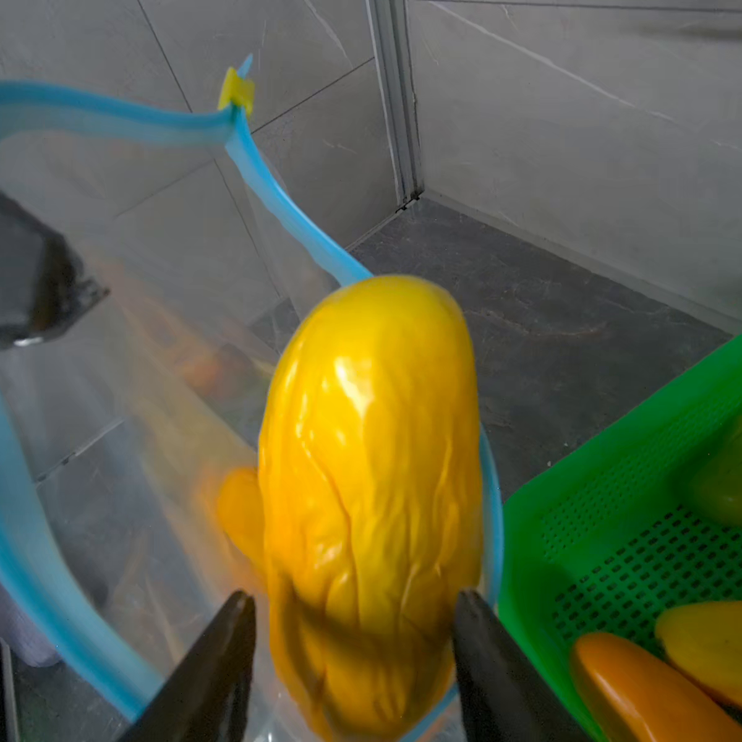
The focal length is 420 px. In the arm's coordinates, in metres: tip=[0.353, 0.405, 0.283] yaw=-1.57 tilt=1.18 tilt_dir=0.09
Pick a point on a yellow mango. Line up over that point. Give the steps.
Yellow mango: pixel (366, 481)
Going straight down, the gripper lands at: (363, 608)
Offset right in the picture ~ 0.007 m
Offset up in the picture ~ 0.014 m
Picture right, in the arm's axes = (cos(yaw), sin(yaw)) = (cos(-1.57), sin(-1.57)) = (0.001, -1.000)
Picture up, in the arm's axes = (-sin(yaw), cos(yaw)) = (1.000, 0.001)
Move = offset right * picture right + offset up * picture up = 0.007 * (0.001, -1.000) + 0.014 * (1.000, 0.001) = (0.014, -0.007) m
New position = tip + move = (0.353, 0.405) + (0.014, -0.007) = (0.367, 0.398) m
Length of the move = sqrt(0.014**2 + (-0.007)**2) = 0.016 m
Lined up before the move (within 0.02 m)? 0.016 < 0.02, so yes
